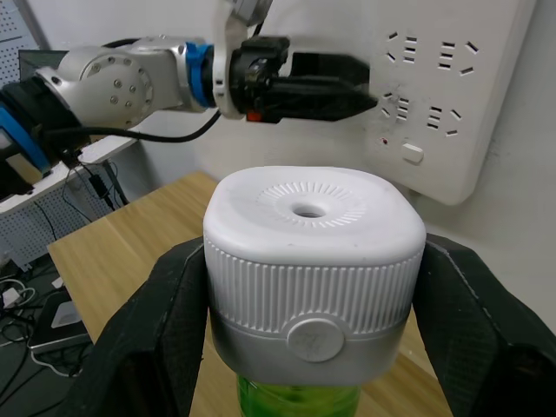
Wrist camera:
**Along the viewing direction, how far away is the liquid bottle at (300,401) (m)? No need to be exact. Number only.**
0.09

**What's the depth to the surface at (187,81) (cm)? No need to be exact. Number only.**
27

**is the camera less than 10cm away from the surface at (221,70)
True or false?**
false

